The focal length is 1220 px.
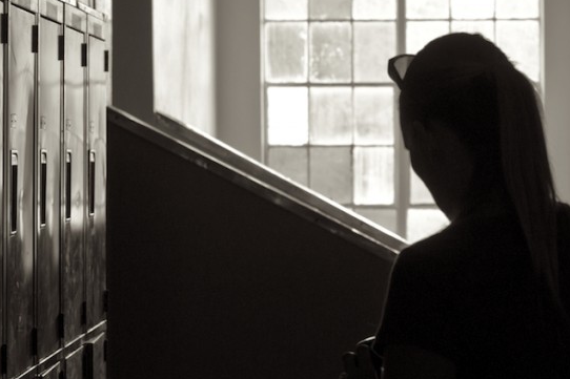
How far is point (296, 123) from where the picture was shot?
1194 cm

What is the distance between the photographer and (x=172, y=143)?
638cm

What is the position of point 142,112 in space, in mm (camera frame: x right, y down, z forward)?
(-917, -495, 7798)

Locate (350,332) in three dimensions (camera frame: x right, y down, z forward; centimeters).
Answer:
(34, 74, 633)

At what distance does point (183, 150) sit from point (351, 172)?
571cm

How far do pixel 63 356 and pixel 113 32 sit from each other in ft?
14.1

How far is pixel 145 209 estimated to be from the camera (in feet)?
21.1

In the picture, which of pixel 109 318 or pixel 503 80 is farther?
pixel 109 318

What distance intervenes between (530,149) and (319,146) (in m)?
10.6

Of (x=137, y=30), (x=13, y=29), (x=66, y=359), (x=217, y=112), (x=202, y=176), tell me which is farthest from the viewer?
(x=217, y=112)

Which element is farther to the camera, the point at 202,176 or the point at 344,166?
the point at 344,166

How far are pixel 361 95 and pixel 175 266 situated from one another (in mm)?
5872

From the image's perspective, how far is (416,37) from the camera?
1194 centimetres

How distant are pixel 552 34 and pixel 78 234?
8581 millimetres

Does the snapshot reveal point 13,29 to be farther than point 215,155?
No

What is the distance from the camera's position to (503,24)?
39.1 feet

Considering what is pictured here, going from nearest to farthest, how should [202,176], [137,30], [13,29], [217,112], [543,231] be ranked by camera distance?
[543,231] < [13,29] < [202,176] < [137,30] < [217,112]

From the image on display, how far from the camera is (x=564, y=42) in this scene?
11.7 meters

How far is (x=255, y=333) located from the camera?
637 centimetres

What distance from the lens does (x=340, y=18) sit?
1192cm

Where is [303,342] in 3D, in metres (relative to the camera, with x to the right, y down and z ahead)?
(0.10, 0.80, 6.34)

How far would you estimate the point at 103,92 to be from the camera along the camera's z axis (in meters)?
4.24

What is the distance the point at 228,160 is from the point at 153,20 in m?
1.03
